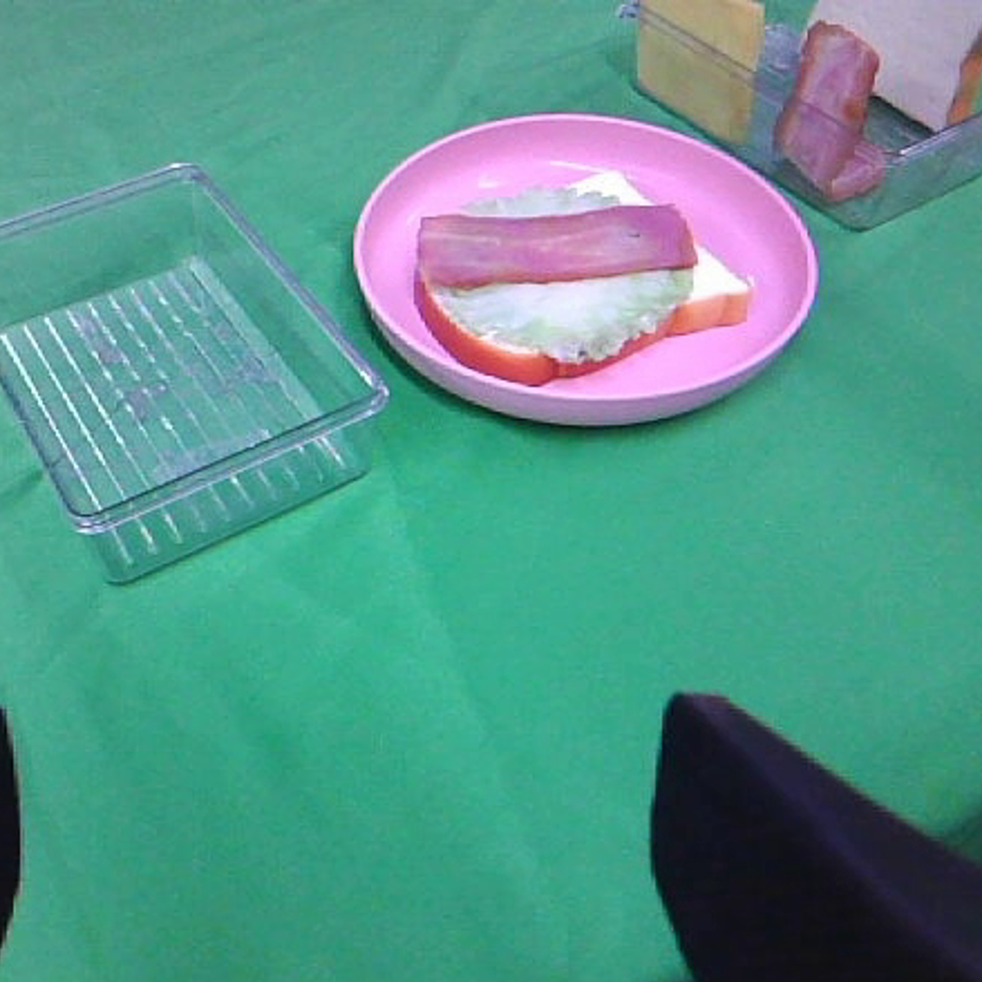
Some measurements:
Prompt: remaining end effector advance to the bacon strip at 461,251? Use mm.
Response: 417 mm

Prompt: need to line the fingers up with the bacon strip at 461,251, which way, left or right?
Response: Right

